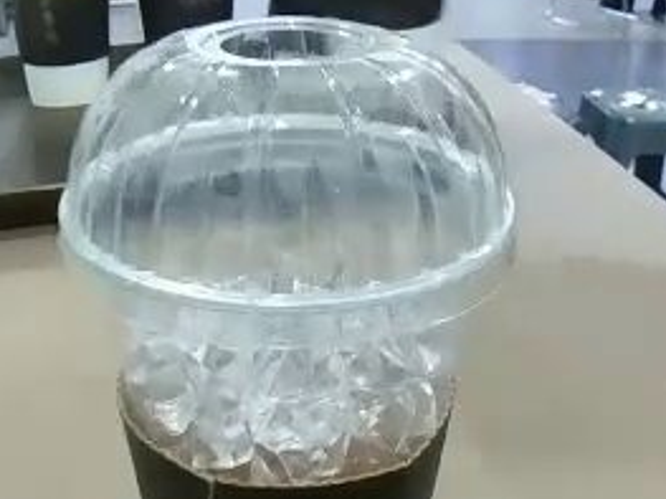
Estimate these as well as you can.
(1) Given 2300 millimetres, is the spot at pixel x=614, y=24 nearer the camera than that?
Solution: No
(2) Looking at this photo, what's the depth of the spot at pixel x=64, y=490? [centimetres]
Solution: 31.0
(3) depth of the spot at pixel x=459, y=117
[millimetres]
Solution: 165
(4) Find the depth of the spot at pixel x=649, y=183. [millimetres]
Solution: 2427
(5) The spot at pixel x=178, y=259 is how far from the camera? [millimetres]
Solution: 152
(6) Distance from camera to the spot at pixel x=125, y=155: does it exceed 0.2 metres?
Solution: No
